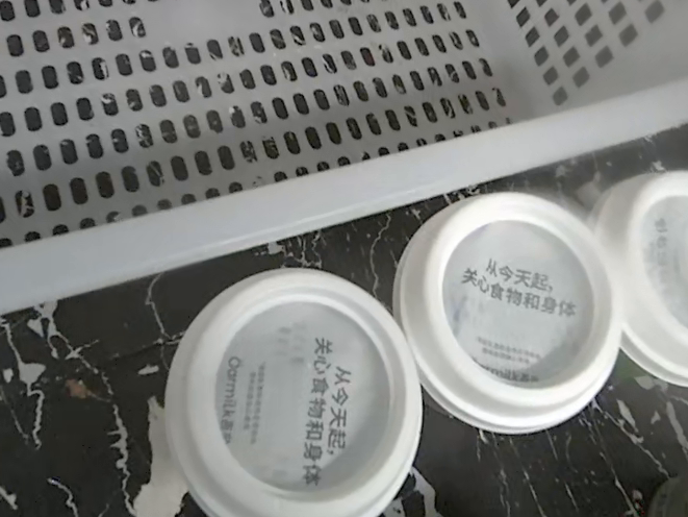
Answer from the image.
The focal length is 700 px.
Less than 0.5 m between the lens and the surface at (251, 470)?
yes
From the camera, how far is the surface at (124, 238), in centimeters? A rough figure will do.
16 cm
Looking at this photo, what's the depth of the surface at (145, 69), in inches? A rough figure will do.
12 in
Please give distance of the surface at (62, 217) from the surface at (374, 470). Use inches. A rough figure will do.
6 in
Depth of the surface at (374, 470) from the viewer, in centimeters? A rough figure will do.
18 cm
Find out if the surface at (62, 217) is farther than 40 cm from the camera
no
